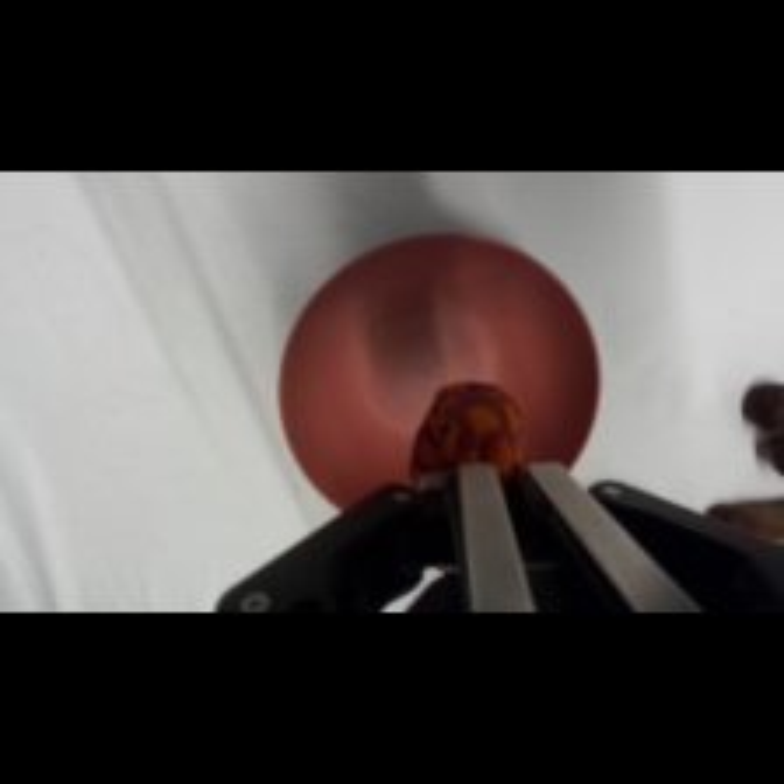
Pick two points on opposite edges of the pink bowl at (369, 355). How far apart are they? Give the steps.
True size: about 16.6 cm
Edges: (281, 390), (591, 332)
Size in the image = sqrt((591 - 281)^2 + (390 - 332)^2) = 315 px
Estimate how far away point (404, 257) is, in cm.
22.4
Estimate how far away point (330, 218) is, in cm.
25.7
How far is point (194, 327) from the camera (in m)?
0.275
